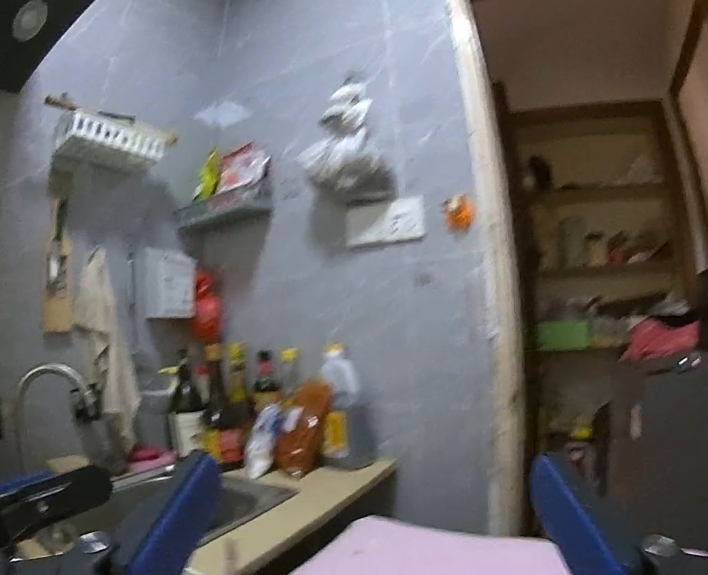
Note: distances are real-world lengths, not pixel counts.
Q: Now find how far the spot at pixel 667,80 is from the spot at pixel 684,111.
A: around 24.8 centimetres
Q: quick q: the spot at pixel 667,80 farther from cam than the spot at pixel 200,13?
A: yes
Q: Depth of the spot at pixel 417,339 from the viewer?
A: around 85.5 centimetres
